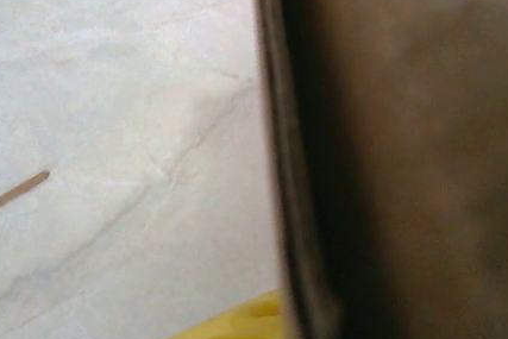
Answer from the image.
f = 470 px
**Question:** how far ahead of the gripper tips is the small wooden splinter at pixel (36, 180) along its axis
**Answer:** around 11.0 centimeters

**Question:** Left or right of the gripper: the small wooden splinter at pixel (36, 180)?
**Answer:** left

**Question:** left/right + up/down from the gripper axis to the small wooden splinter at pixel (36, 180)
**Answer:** left by 12.2 centimeters / down by 3.6 centimeters

